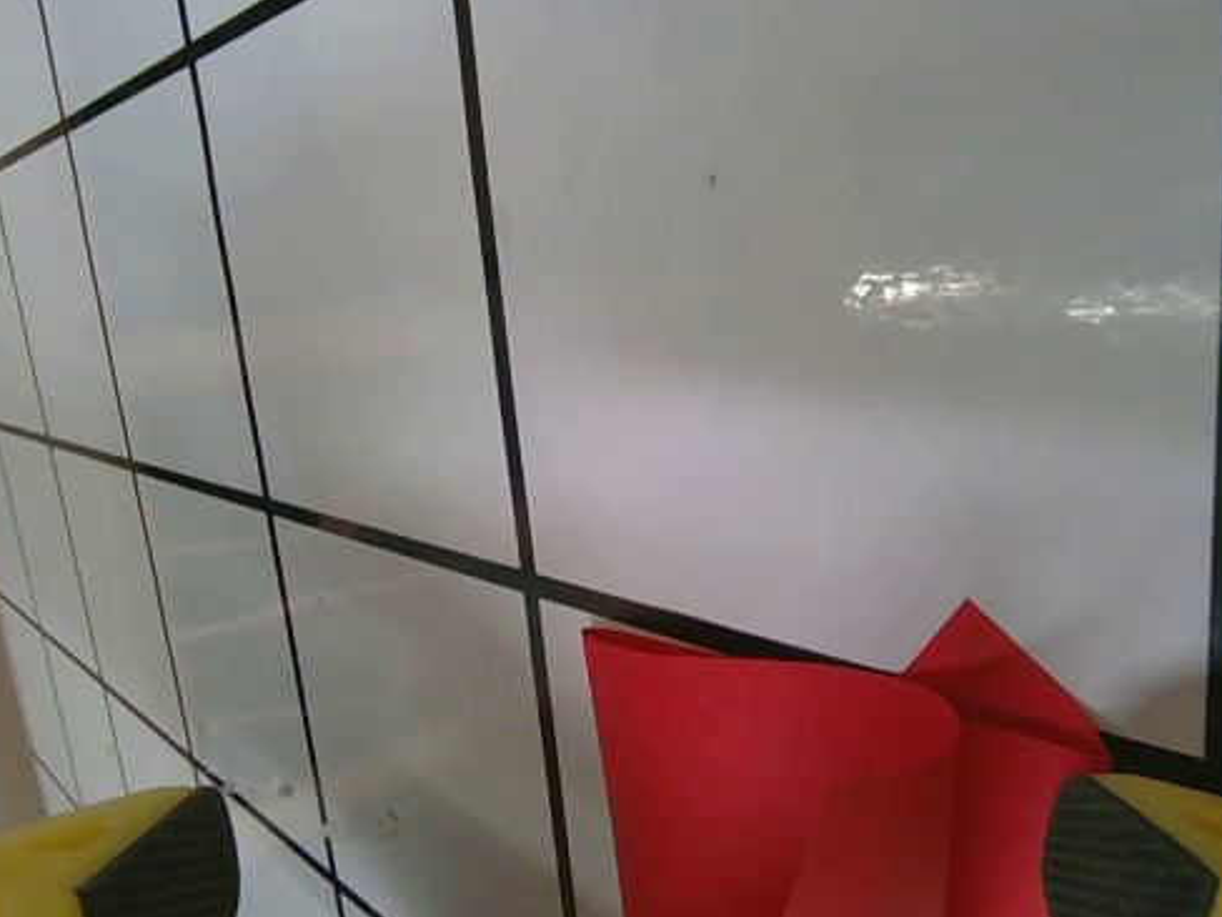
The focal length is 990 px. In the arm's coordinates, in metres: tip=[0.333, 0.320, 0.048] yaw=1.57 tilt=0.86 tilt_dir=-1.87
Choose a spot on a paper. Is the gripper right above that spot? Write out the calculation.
Paper: at (827, 830)
Spot straight below the gripper: (846, 715)
Gap right in the picture: about 0.000 m
Gap up in the picture: about -0.013 m
Picture right, in the arm's axes = (cos(yaw), sin(yaw)) = (cos(1.57), sin(1.57)) = (0.001, 1.000)
Picture up, in the arm's axes = (-sin(yaw), cos(yaw)) = (-1.000, 0.001)
Move = gap right * picture right + gap up * picture up = 0.000 * (0.001, 1.000) + (-0.013) * (-1.000, 0.001) = (0.013, 0.000) m
New position = tip + move = (0.333, 0.320) + (0.013, 0.000) = (0.346, 0.320) m
Distance to move = sqrt(0.013^2 + 0.000^2) = 0.013 m
Lined up (within 0.02 m)? 0.013 < 0.02, so yes
